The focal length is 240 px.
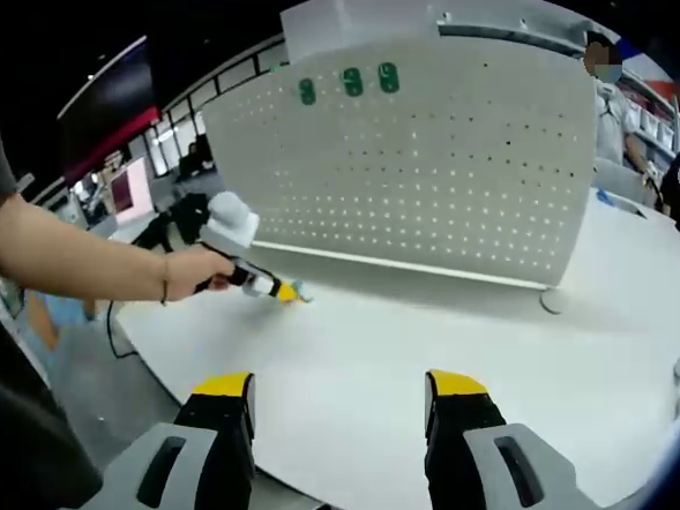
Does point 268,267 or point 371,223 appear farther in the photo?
point 268,267

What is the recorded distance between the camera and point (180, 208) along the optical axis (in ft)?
8.040

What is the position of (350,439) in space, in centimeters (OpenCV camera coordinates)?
(1.1, 19.6, 20.6)

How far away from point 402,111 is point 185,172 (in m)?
3.145

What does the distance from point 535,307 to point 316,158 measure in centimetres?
43.3

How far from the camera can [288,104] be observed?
0.341 metres

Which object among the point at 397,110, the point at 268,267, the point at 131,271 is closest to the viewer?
the point at 131,271

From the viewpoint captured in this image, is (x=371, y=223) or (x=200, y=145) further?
(x=200, y=145)

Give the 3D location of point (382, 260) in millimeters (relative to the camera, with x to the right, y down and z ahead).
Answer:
(79, 9, 446)

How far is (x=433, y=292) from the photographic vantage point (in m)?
0.368

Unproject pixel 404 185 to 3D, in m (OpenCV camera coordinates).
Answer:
(0.096, -0.104, 0.344)

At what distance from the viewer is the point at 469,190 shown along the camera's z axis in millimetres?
303

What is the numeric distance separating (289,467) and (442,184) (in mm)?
406

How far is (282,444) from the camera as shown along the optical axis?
206mm

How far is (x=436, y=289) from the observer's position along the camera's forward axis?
1.225 feet

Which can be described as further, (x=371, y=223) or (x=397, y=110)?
(x=371, y=223)

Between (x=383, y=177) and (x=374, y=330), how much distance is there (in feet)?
0.739

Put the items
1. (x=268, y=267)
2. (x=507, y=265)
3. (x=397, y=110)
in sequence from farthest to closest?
(x=268, y=267), (x=507, y=265), (x=397, y=110)

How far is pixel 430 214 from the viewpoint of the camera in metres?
0.352

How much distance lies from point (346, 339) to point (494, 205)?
28.4 cm

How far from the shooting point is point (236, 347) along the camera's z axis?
33.5 centimetres

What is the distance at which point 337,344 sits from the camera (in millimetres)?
320

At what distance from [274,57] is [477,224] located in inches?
161.30
